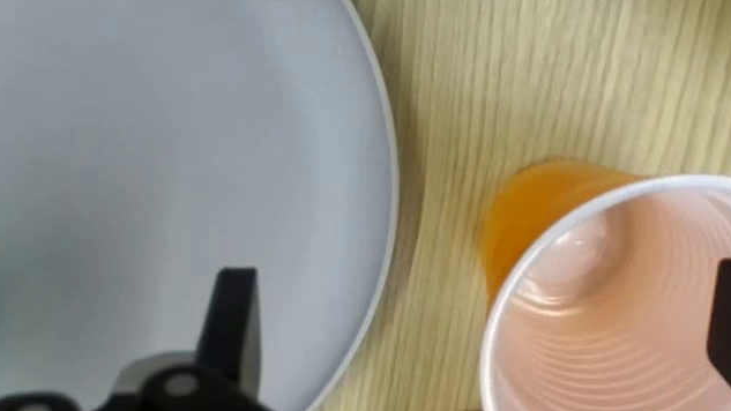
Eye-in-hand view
- the flat plate at <42, 50> camera range (mm): 300
- closest between the spot at <165, 385> and the spot at <157, 304>: spot at <165, 385>
- depth of the spot at <24, 147> (mm): 307
- measured depth of the spot at <686, 157> (mm): 315
- dist the spot at <686, 157> to the flat plate at <42, 50> (mm): 237
- depth of the spot at <485, 84> (mm): 308
